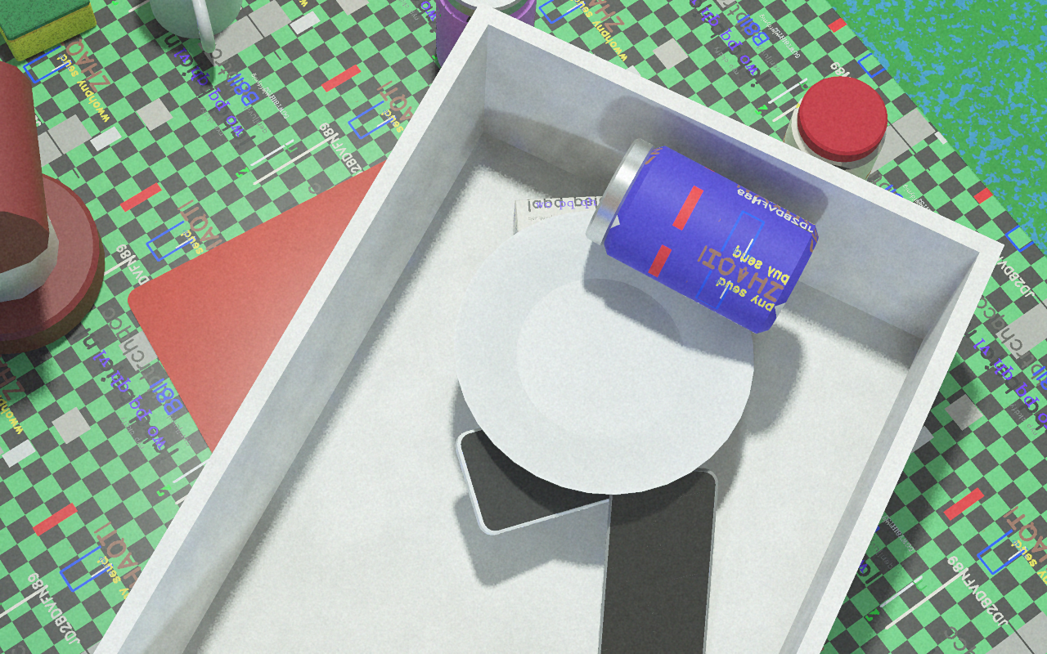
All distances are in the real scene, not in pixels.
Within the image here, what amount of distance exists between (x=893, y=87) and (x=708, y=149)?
254 millimetres

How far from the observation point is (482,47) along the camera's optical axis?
1.395 m

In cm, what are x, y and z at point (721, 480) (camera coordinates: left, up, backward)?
(-14.5, -11.2, -144.1)

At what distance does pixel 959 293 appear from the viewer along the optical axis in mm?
1334

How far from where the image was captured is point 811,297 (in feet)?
4.911

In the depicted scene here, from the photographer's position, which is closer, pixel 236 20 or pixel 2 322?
pixel 2 322

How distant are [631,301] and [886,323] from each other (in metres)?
0.212

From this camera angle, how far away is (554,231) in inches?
55.61

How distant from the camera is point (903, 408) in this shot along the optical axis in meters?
1.338

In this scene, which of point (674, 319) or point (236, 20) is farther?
point (236, 20)

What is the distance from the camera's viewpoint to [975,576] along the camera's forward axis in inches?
56.19

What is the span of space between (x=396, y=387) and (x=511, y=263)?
13.6 centimetres

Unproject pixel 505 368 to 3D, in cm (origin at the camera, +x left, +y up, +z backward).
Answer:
(1.3, -2.9, -138.4)

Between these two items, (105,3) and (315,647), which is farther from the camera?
(105,3)

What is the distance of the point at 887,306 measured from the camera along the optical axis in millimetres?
1468

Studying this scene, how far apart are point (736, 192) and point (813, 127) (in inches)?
3.50

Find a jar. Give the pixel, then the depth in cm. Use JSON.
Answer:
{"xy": [703, 235], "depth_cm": 132.8}

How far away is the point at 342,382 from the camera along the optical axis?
1457 mm
